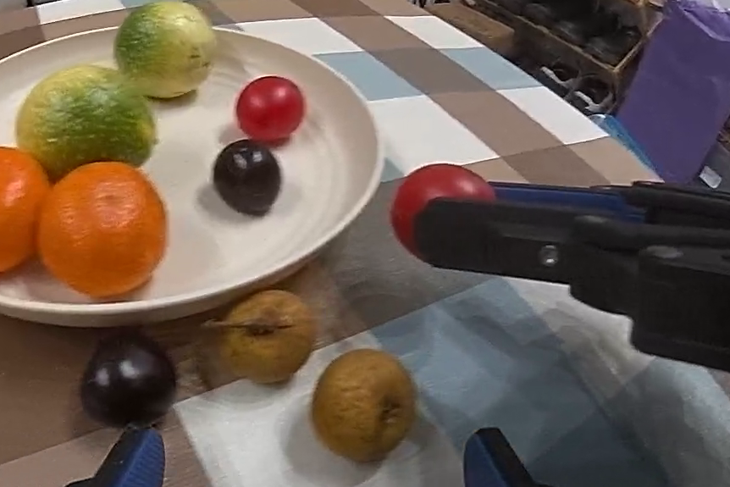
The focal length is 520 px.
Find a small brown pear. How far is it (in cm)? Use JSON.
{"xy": [366, 393], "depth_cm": 12.2}
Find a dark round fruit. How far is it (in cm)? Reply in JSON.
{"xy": [248, 179], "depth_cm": 17.8}
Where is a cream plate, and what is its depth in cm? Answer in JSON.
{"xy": [220, 256], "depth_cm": 17.5}
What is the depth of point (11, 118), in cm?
21.0
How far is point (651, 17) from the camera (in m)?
1.053
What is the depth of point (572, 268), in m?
0.102
